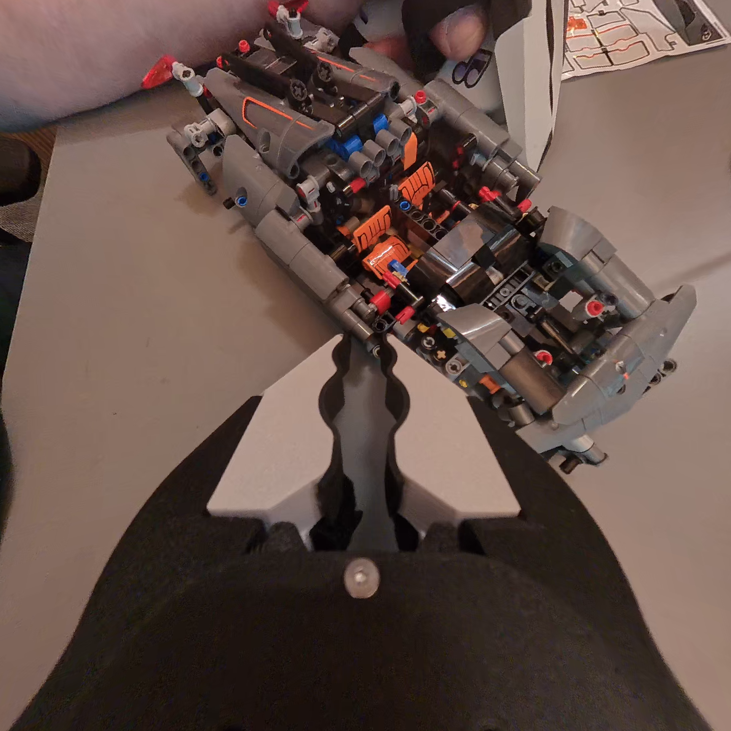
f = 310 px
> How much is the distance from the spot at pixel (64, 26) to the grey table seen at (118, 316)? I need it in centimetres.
17.6 centimetres
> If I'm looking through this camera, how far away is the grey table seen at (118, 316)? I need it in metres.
0.183 metres
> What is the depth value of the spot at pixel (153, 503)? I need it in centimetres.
6.4 centimetres
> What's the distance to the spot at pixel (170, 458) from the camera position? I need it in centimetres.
16.0 centimetres
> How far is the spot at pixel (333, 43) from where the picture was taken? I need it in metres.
0.165 metres
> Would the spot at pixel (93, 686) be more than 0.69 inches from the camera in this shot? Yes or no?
Yes
